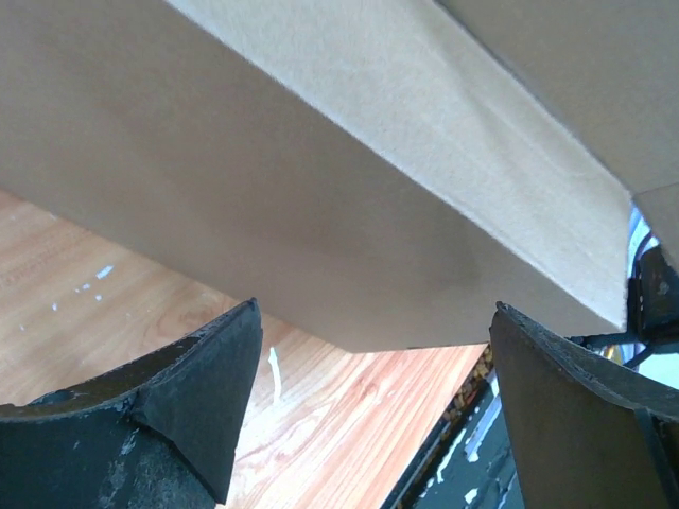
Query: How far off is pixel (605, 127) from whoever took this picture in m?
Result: 0.152 meters
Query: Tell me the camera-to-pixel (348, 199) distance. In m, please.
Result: 0.137 meters
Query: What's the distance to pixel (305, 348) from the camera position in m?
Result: 0.287 meters
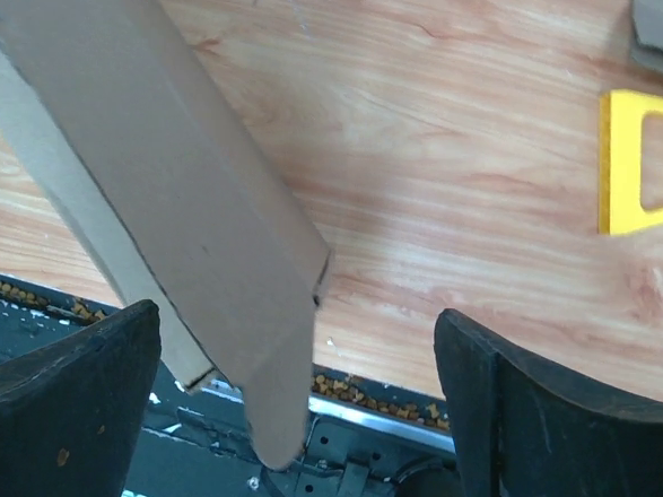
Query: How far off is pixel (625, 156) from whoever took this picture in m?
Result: 0.326 meters
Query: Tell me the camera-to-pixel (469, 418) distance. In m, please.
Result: 0.111 meters
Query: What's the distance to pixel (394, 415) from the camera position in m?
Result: 0.367 meters
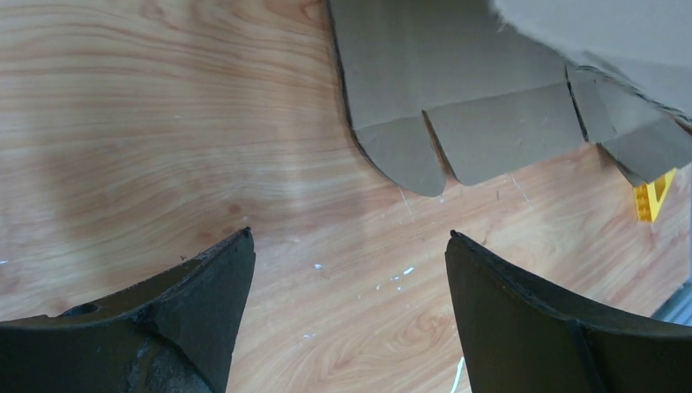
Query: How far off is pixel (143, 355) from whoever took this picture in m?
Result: 0.070 meters
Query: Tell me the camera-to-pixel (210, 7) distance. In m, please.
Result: 0.174 meters
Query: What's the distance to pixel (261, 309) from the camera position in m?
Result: 0.200 meters
